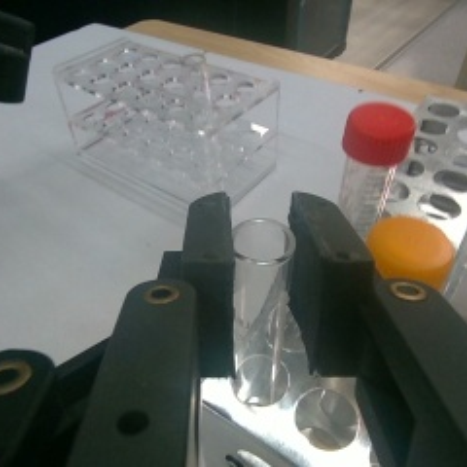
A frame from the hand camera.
Is the red cap @ (380, 129)'s width under 4.7 cm? Yes or no?
Yes.

Where along the depth axis is the red cap @ (380, 129), counting from the camera? Round it. Tell me briefly.
Around 13 cm.

